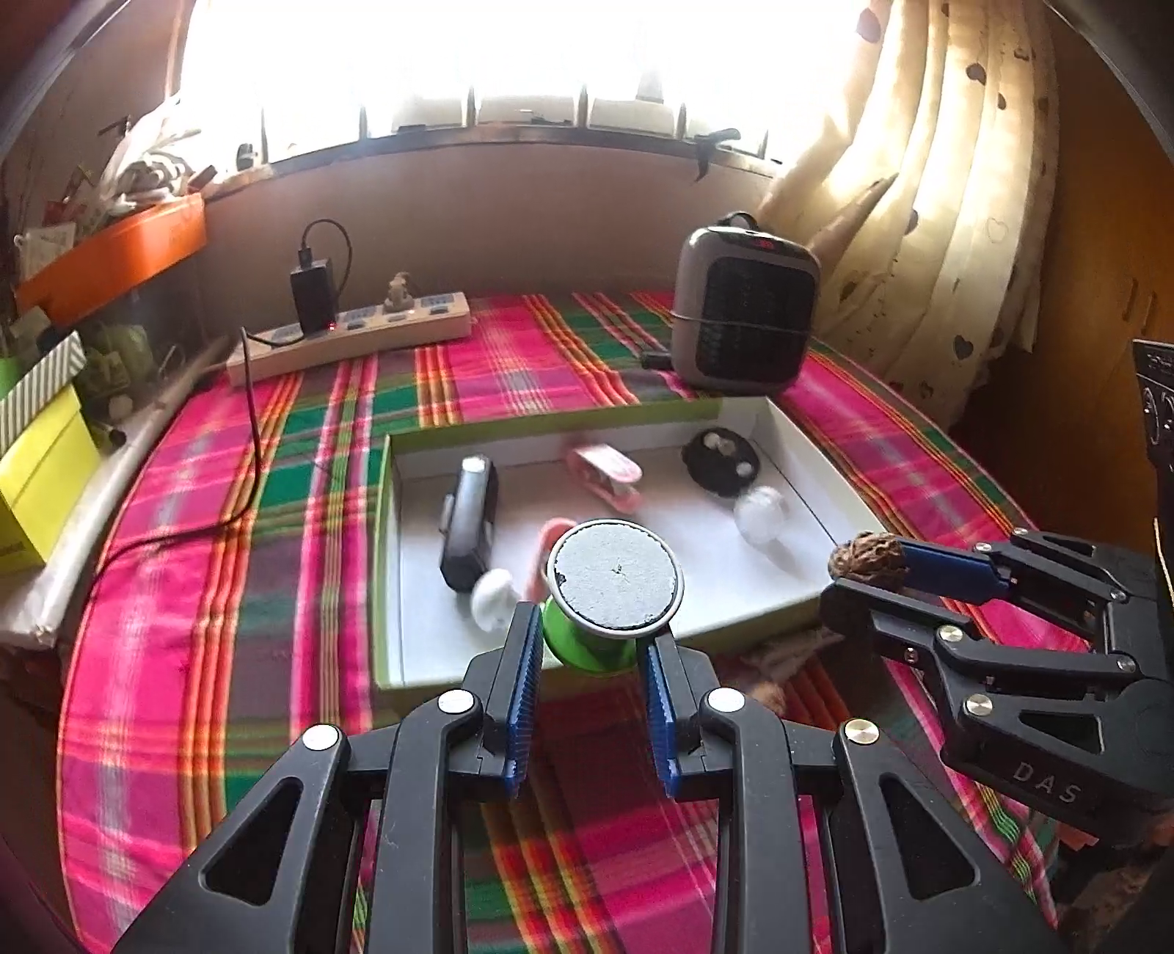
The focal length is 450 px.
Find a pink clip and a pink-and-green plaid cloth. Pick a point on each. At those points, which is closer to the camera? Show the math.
Pink clip: at (601, 468), depth ≈ 23.2 cm
Pink-and-green plaid cloth: at (230, 643), depth ≈ 16.1 cm
Compare the depths: 16.1 < 23.2
Closer to the camera: pink-and-green plaid cloth
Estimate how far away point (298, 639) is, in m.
0.171
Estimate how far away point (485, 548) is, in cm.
19.5
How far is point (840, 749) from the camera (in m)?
0.062
